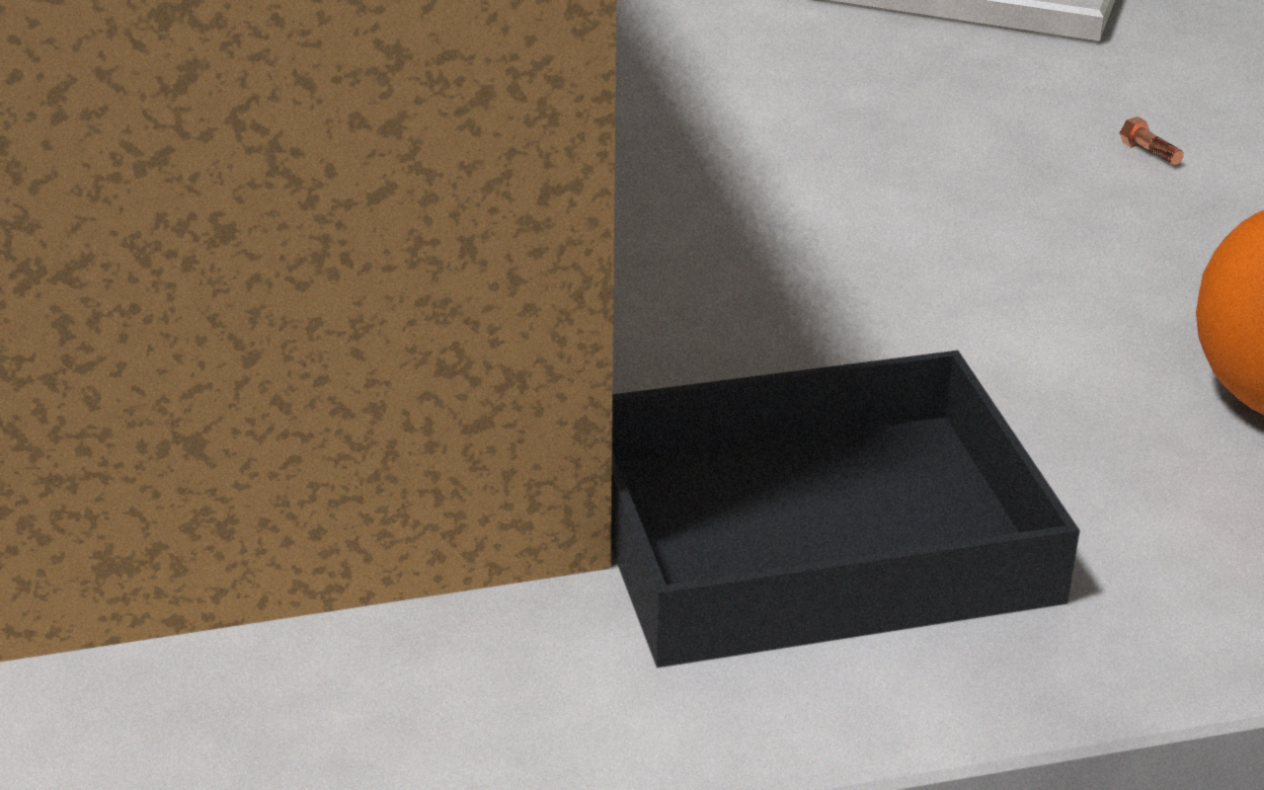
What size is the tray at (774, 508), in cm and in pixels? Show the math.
Actual size ≈ 11.4 cm
Endpoints: (611, 534), (1037, 468)
Apparent size = sqrt((1037 - 611)^2 + (534 - 468)^2) = 431 px
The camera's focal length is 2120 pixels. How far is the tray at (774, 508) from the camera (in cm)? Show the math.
Depth = focal length * actual size / apparent size = 2120 * 11.4 / 431 = 56.1 cm
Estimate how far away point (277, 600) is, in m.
0.54
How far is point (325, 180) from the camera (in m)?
0.48
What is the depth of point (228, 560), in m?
0.53
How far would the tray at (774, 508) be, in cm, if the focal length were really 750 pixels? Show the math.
Depth = focal length * actual size / apparent size = 750 * 11.4 / 431 = 19.8 cm
